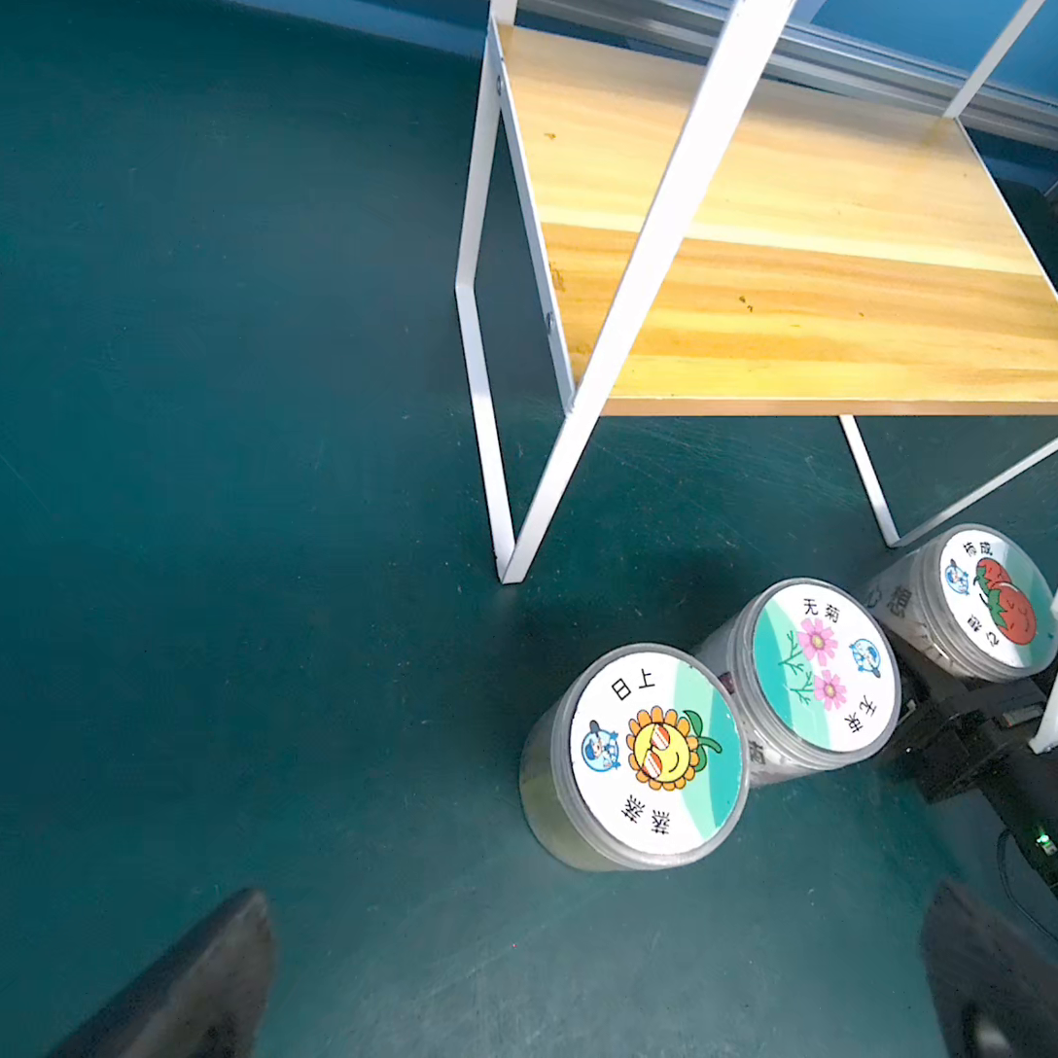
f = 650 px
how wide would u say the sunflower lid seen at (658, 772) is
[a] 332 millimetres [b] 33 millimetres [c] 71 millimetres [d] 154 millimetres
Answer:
c
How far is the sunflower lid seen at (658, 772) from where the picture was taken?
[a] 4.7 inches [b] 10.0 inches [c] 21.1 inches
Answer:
b
